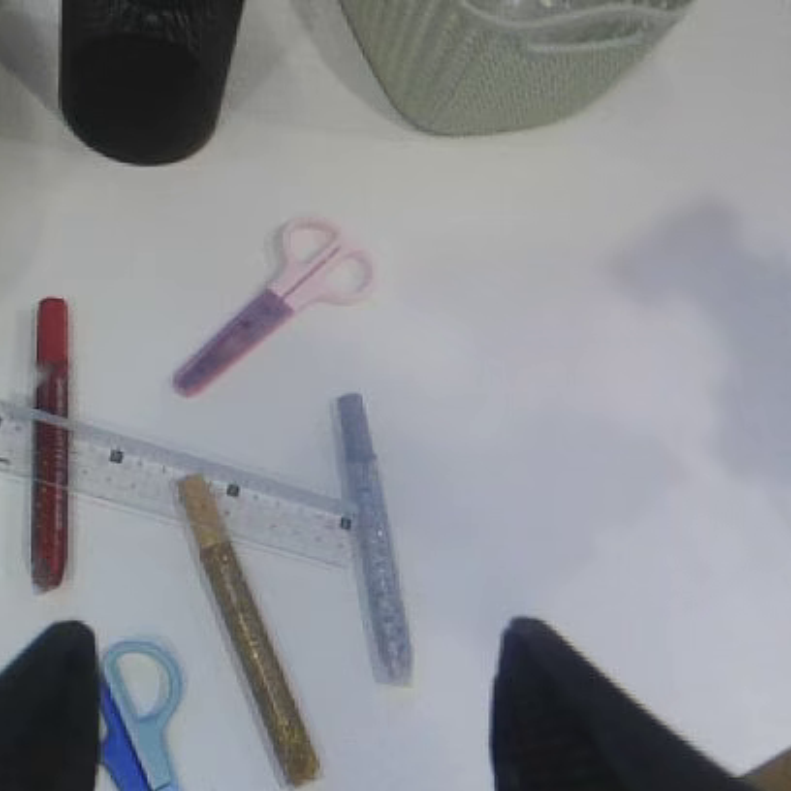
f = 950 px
side-to-side offset of the scissors at 311,280 from fingertips
In cm, please. Reply in plain English.
1.0 centimeters right to line up with the scissors at 311,280.

Along the approach axis only, how far from the fingertips to the pale green basket at 462,66? In cm, please. Reply in plain English.
Around 39.2 centimeters to go.

Which way should you move, and how far in each direction, so you point directly at the pale green basket at 462,66? In cm, please. Reply in plain English.
Jog 8.2 centimeters right and 7.2 centimeters up.

